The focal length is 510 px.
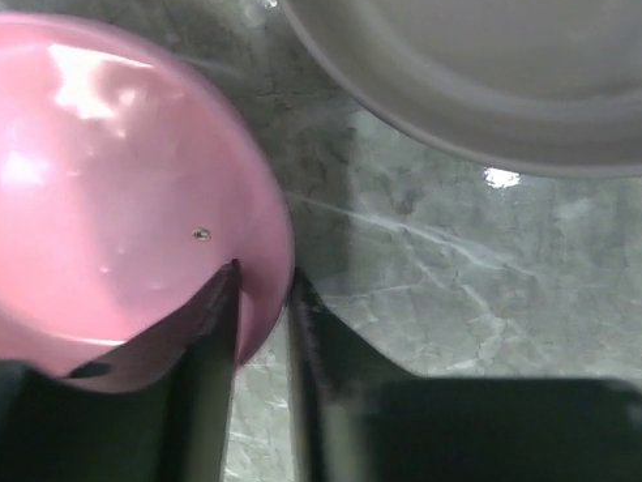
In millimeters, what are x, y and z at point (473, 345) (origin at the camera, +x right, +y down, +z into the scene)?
(46, 31, 160)

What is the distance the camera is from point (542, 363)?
0.527 feet

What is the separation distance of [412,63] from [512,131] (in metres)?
0.028

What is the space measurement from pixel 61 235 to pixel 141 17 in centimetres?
5.9

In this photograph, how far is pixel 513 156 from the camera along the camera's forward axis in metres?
0.090

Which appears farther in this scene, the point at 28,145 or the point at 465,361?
the point at 465,361

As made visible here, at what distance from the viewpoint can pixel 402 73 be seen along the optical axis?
11.3 centimetres

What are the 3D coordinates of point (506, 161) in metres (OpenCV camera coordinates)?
(0.032, -0.014, 0.089)

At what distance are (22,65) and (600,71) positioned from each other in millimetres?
123

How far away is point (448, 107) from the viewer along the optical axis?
10.8 cm

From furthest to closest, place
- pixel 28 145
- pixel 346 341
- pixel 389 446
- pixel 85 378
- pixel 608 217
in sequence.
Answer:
pixel 608 217
pixel 28 145
pixel 346 341
pixel 85 378
pixel 389 446

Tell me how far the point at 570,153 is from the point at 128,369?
0.079 metres

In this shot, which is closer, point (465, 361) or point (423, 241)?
point (423, 241)

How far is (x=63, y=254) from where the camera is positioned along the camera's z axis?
0.131 metres

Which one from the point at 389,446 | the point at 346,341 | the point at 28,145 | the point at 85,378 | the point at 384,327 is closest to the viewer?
the point at 389,446

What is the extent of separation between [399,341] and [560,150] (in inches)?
3.43

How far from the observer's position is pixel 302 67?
0.121 metres

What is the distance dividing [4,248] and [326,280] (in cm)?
8.9

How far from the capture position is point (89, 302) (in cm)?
14.0

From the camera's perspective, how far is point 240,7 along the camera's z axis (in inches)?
4.53

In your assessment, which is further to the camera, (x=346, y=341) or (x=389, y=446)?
(x=346, y=341)

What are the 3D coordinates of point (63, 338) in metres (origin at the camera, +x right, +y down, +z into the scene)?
(-0.075, 0.029, 0.145)

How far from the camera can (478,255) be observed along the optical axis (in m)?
0.143
